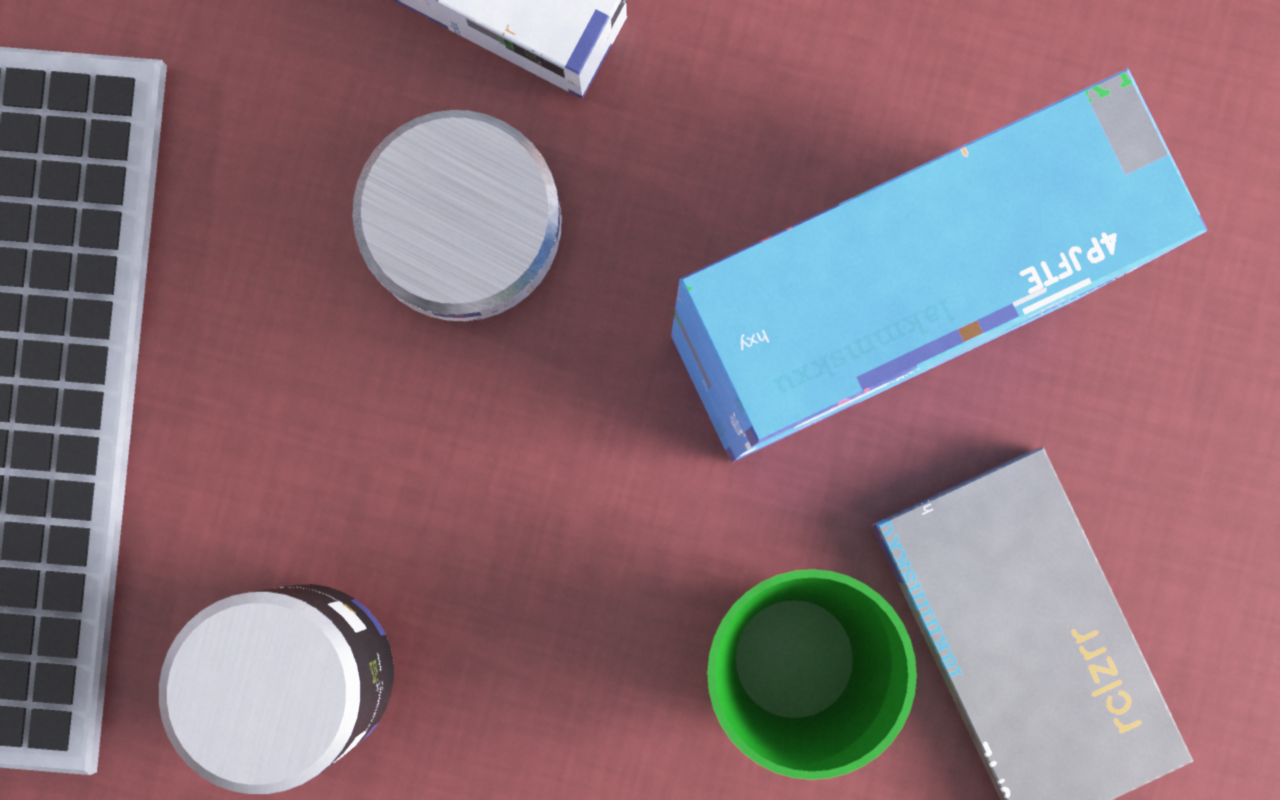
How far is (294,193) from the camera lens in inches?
33.38

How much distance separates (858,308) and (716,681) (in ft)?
0.566

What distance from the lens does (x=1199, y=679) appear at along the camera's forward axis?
83.4cm

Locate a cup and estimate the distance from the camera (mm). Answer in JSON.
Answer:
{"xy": [812, 674], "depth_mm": 830}

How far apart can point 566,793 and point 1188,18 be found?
1.392ft

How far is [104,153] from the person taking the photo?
83.2 centimetres

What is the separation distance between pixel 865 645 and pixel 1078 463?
124mm

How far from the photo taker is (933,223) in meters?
0.649

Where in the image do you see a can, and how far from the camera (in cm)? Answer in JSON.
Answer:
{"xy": [457, 215], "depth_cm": 81.2}

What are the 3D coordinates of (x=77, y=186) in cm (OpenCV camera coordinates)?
(-23.6, -9.0, 83.1)

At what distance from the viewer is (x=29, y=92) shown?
0.834 m

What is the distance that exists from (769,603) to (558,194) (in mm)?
196

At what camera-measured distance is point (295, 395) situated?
0.842 metres

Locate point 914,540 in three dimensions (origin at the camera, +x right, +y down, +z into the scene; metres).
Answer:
(0.113, 0.058, 0.818)

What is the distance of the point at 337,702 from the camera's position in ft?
2.377

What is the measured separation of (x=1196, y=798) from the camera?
0.831 m
